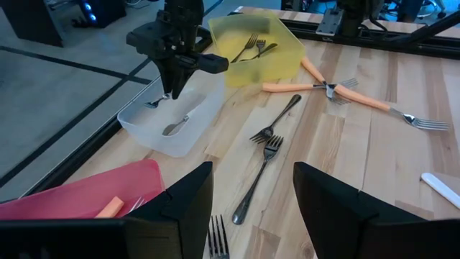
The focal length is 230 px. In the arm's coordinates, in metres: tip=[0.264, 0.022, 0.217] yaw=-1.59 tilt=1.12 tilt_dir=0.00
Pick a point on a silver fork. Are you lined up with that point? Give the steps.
Silver fork: pixel (275, 141)
Going straight down, the gripper lands: below the picture
Gap right in the picture ≈ 0.055 m
Gap up in the picture ≈ 0.214 m
Picture right, in the arm's axes = (cos(yaw), sin(yaw)) = (cos(-1.59), sin(-1.59)) = (-0.019, -1.000)
Picture up, in the arm's axes = (-sin(yaw), cos(yaw)) = (1.000, -0.019)
Move = gap right × picture right + gap up × picture up = 0.055 × (-0.019, -1.000) + 0.214 × (1.000, -0.019) = (0.213, -0.059) m
Target = tip + move = (0.264, 0.022) + (0.213, -0.059) = (0.477, -0.037) m
Length of the move = √(0.213² + (-0.059)²) = 0.221 m
Lined up (within 0.02 m)? 0.221 ≥ 0.02, so no
